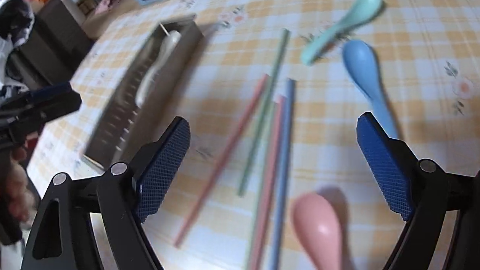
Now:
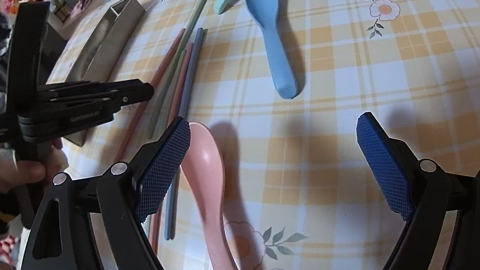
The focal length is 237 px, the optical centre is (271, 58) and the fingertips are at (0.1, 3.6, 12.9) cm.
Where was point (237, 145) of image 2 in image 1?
[347, 210]
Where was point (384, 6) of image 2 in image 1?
[463, 84]
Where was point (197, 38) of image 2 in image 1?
[288, 91]
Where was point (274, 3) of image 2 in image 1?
[373, 69]
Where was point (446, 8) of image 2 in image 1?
out of view
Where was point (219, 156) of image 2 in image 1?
[338, 223]
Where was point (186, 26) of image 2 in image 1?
[269, 72]
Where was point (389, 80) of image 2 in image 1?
[467, 155]
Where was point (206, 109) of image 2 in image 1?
[311, 173]
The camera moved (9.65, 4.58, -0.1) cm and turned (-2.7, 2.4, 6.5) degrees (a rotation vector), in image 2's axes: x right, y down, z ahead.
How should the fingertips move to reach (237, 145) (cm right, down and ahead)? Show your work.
Match in image 1: (347, 210)
Lens distortion: too large to triangulate
Estimated depth: about 17.2 cm
Right of the camera: about -2.6 cm
Down from the camera: about 6.7 cm
Offset = (right, down, depth) - fingertips = (-2.6, 6.7, 17.2) - (0.1, 3.6, 12.9) = (-2.7, 3.1, 4.3) cm
Between the fingers? no
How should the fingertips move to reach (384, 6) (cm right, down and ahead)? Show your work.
Match in image 1: (463, 84)
Lens distortion: too large to triangulate
Estimated depth: about 20.7 cm
Right of the camera: about 11.0 cm
Down from the camera: about -5.0 cm
Offset = (right, down, depth) - fingertips = (11.0, -5.0, 20.7) - (0.1, 3.6, 12.9) = (10.9, -8.6, 7.8) cm
Between the fingers? no
